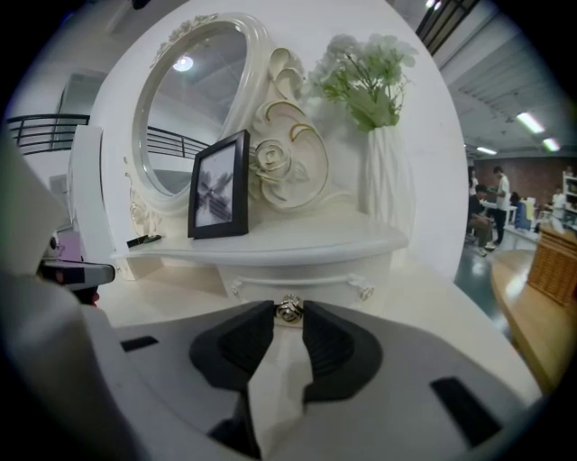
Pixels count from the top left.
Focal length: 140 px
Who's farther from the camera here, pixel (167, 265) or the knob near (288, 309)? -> Pixel (167, 265)
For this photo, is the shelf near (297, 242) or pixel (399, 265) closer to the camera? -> The shelf near (297, 242)
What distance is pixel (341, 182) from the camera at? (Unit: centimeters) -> 19.1 centimeters
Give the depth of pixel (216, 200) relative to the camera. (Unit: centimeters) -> 17.5 centimeters
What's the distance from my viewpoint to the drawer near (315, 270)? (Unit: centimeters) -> 10.6 centimeters
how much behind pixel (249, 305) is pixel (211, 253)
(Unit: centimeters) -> 2.2 centimeters
